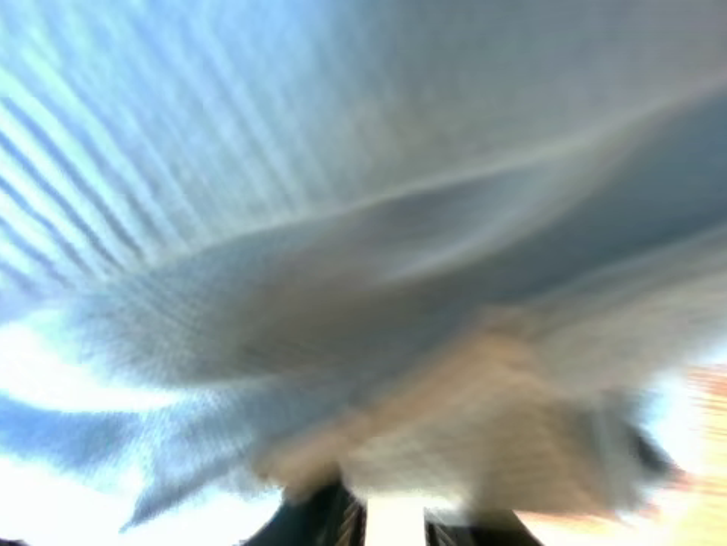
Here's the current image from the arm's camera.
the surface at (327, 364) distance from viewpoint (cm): 11
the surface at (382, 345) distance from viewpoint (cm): 10
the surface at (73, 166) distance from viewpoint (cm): 9
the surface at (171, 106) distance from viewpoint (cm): 8
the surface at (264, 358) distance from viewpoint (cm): 11
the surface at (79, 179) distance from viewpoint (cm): 9
